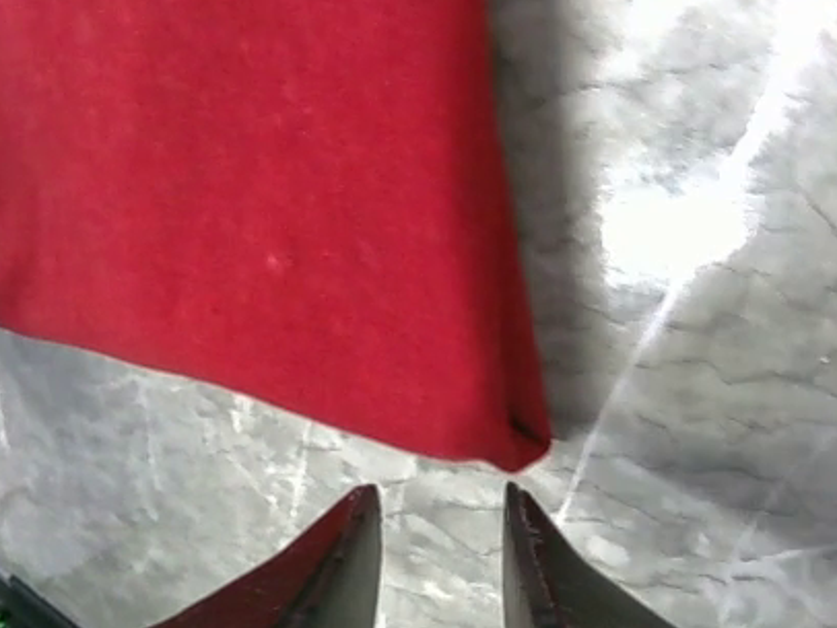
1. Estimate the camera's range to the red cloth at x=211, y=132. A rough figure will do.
It's roughly 17 centimeters from the lens.
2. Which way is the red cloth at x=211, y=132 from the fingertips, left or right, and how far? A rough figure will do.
For the red cloth at x=211, y=132: 5 centimeters left.
